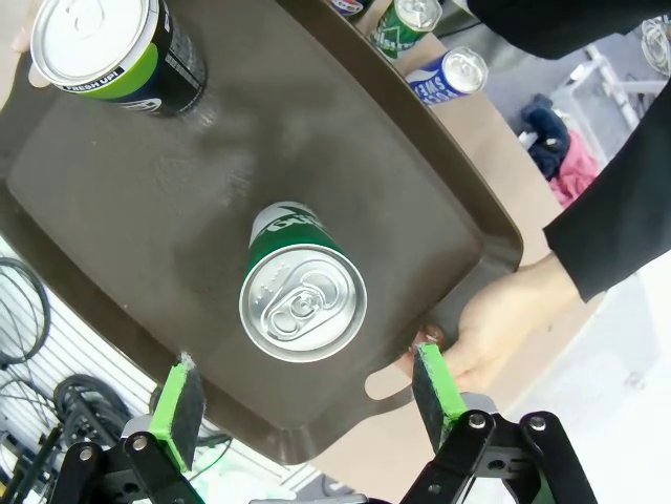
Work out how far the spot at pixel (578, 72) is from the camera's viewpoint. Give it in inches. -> 52.6 inches
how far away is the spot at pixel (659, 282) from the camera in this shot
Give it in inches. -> 26.8 inches
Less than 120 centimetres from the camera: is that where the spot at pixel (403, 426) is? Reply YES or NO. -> YES
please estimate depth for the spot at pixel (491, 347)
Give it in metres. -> 0.256 metres
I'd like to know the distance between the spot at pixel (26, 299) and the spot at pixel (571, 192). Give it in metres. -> 1.781 metres
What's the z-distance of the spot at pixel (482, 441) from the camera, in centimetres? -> 8.5 centimetres
